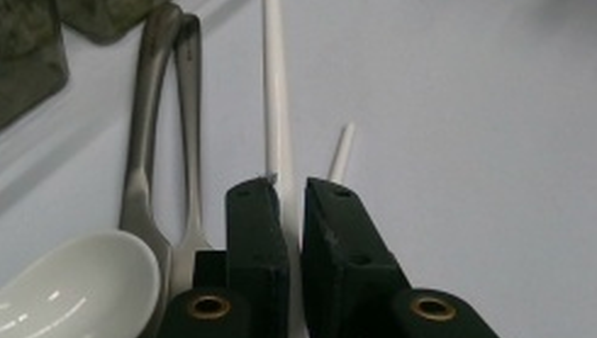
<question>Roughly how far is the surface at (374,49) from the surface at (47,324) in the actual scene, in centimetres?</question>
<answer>about 20.4 cm</answer>
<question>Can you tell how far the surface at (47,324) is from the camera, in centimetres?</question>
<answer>about 15.2 cm</answer>
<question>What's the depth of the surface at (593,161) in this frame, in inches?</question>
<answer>about 10.1 in</answer>
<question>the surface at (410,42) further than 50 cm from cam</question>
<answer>no</answer>
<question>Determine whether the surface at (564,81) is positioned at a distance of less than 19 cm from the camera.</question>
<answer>no</answer>
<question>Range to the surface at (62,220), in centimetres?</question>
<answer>about 18.9 cm</answer>
